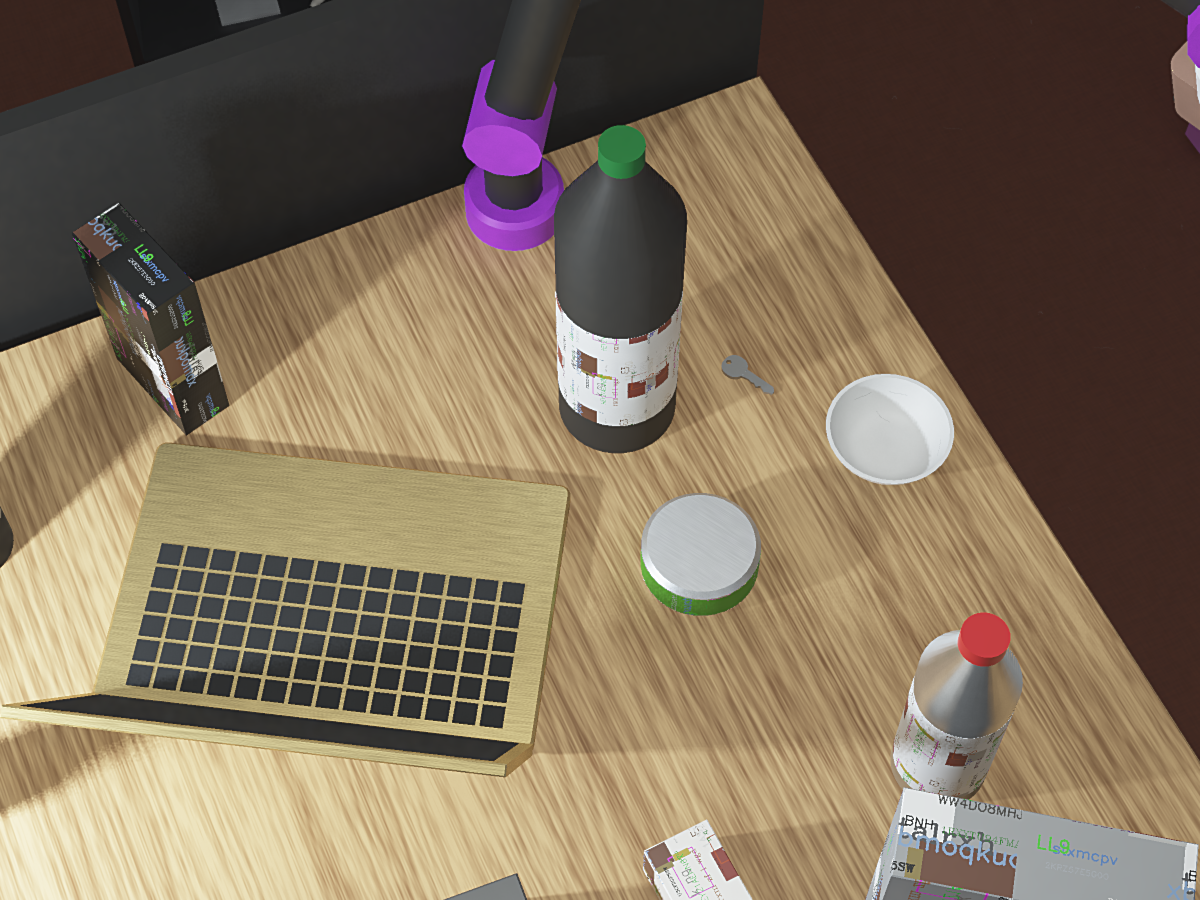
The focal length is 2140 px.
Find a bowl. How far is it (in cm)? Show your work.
Location: (889, 429)
Edges: (826, 429), (953, 429)
Span in pixels = 953 - 826 = 127 px
Physical span: about 9.3 cm
Depth = focal length * physical span / span in pixels = 2140 * 9.3 / 127 = 156.7 cm
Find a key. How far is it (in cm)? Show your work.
Location: (743, 372)
Edges: (723, 361), (772, 386)
Span in pixels = sqrt((772 - 723)^2 + (386 - 361)^2) = 55 px
Physical span: about 4.2 cm
Depth = focal length * physical span / span in pixels = 2140 * 4.2 / 55 = 163.4 cm
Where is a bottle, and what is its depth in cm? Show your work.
Location: (619, 297)
Edges: (556, 289), (682, 289)
Span in pixels = 682 - 556 = 126 px
Physical span: about 8.5 cm
Depth = focal length * physical span / span in pixels = 2140 * 8.5 / 126 = 144.4 cm
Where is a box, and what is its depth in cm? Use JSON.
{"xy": [152, 317], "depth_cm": 145.9}
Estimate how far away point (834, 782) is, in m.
1.457
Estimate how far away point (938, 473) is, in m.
1.579
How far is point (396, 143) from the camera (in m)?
1.671
